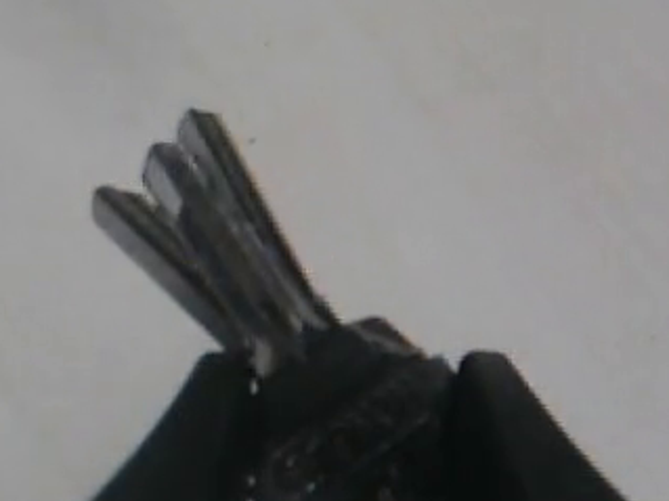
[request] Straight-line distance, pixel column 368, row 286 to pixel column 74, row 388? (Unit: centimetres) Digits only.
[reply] 7.1
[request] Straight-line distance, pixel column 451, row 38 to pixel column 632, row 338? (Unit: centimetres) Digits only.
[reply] 8.6
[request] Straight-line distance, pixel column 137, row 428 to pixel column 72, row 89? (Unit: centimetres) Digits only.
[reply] 8.2
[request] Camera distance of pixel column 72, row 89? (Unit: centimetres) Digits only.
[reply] 25.1
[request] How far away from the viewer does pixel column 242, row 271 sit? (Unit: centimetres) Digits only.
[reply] 12.7
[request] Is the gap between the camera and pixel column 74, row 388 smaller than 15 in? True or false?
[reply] True.
